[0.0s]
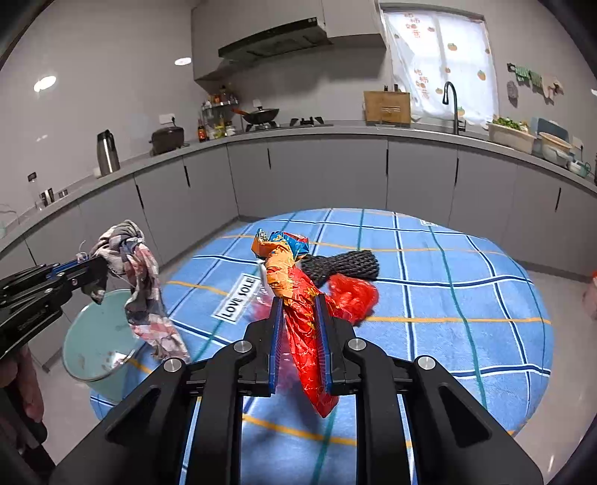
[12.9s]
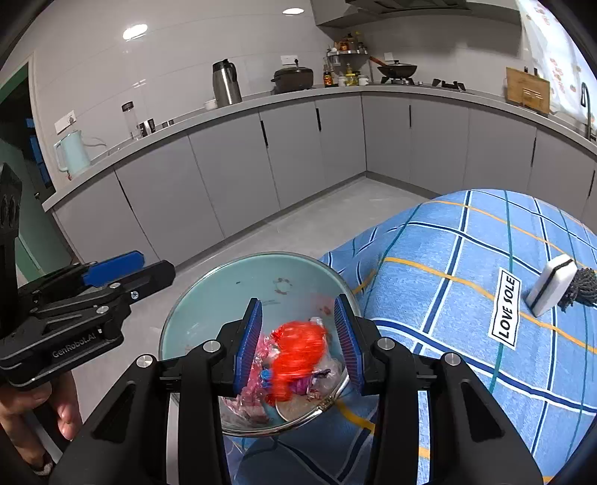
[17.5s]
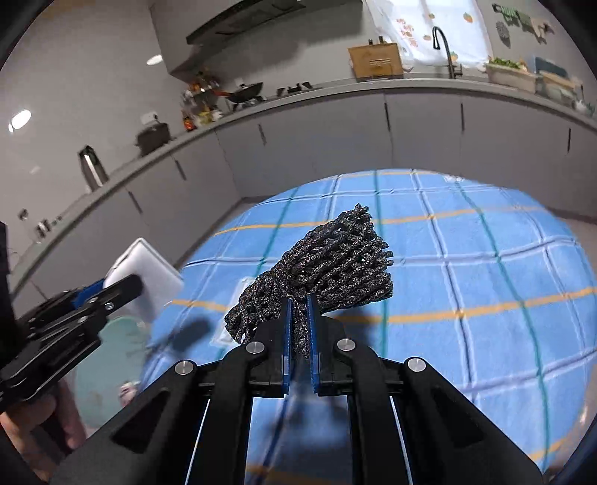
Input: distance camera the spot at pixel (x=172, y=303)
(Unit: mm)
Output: ~278 millimetres
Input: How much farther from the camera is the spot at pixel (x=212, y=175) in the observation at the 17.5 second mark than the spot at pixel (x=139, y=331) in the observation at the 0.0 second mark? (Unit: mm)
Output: 1429 millimetres
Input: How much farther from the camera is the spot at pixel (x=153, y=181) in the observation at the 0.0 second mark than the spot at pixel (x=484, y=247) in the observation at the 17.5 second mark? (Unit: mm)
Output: 986 millimetres
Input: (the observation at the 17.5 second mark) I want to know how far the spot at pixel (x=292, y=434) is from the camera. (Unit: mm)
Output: ~134 millimetres
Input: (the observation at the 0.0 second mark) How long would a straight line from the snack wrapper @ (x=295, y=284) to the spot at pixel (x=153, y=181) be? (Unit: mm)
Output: ~1446 millimetres
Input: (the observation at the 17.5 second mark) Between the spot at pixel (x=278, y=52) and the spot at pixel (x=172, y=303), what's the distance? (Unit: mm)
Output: ~2015 millimetres
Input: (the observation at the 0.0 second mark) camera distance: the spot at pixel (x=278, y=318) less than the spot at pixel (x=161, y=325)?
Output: Yes
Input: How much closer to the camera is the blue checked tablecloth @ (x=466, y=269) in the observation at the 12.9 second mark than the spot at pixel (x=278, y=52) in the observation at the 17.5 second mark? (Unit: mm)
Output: 1222 millimetres
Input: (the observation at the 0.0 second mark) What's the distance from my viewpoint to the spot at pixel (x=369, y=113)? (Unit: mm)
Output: ~1487 millimetres
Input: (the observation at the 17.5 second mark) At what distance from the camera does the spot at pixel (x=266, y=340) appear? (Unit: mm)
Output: ~84 millimetres
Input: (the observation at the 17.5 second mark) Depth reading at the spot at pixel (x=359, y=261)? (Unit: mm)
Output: ~129 millimetres
